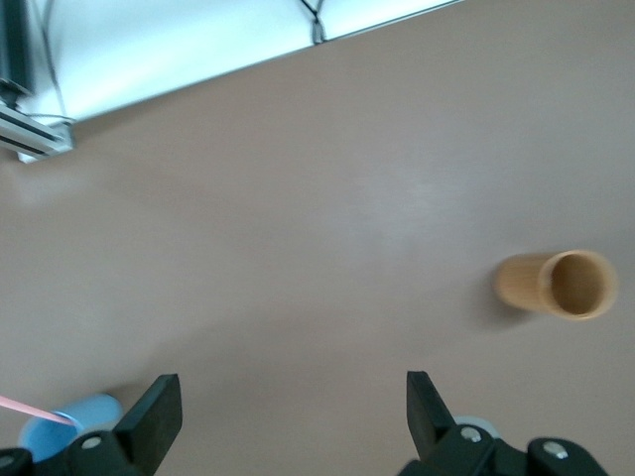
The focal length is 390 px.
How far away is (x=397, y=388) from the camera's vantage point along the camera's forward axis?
562 millimetres

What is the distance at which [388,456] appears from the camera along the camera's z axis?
0.557 m

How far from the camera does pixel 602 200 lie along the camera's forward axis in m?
0.565

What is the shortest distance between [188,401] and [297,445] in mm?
175

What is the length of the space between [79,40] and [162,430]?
69.2 centimetres

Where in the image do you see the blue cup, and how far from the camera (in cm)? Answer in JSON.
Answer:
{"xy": [60, 428], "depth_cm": 51.8}

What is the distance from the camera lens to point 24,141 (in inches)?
20.94

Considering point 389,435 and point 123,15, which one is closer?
point 389,435

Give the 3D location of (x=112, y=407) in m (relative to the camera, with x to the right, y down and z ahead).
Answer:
(-0.301, 0.244, 0.553)

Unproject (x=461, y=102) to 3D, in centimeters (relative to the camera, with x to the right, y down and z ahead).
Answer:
(21.5, -20.8, 57.8)

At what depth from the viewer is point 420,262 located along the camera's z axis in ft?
1.869

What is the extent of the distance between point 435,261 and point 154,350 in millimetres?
442

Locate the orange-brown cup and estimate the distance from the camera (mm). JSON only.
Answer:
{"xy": [558, 284], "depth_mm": 517}

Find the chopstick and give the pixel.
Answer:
(30, 408)

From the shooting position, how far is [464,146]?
57.5 cm

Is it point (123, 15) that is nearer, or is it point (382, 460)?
point (382, 460)

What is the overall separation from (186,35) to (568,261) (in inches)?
25.12

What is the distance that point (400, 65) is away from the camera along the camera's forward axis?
0.584m

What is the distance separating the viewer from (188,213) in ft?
1.917
